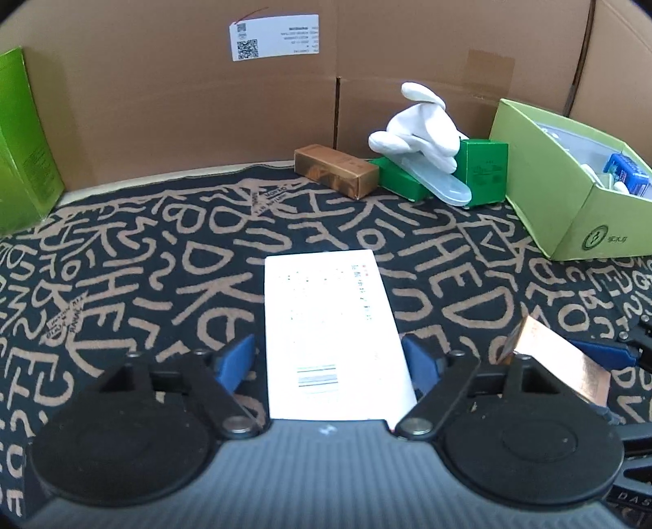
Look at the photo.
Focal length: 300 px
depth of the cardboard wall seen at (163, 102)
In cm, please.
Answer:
about 23.3 cm
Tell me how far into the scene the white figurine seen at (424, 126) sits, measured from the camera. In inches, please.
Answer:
about 9.0 in
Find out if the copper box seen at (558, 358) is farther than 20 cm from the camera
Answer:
no
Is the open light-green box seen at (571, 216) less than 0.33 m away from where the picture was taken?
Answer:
yes
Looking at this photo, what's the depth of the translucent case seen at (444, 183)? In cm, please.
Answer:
about 22.1 cm
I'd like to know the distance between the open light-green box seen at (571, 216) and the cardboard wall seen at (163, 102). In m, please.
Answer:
about 0.378 m
